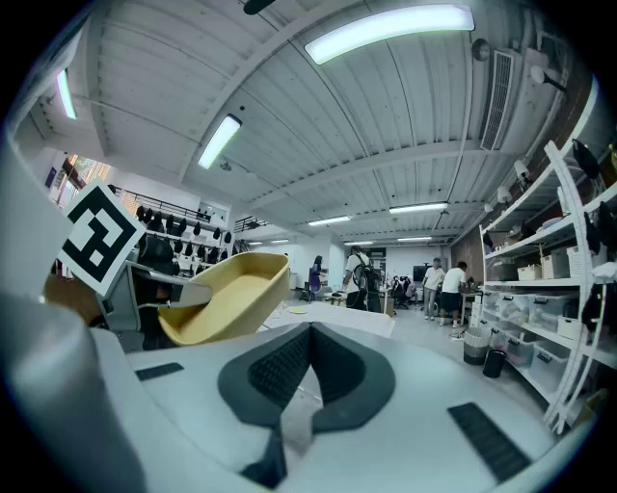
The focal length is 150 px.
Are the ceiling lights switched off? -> No, the ceiling lights are on.
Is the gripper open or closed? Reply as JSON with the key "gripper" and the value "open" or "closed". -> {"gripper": "closed"}
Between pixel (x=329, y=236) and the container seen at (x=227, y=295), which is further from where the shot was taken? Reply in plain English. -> Pixel (x=329, y=236) is the farther one.
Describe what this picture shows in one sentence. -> A fisheye view over a gripper shows a large workshop-like room with a yellow, open-topped container near a white table, shelves of plastic bins on the right, and several people in the background.
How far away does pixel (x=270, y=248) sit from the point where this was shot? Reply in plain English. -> It's 6.28 metres away.
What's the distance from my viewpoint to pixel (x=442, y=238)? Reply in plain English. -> Approximately 4.35 metres.
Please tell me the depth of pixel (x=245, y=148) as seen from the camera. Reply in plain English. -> 2.05 metres, roughly.
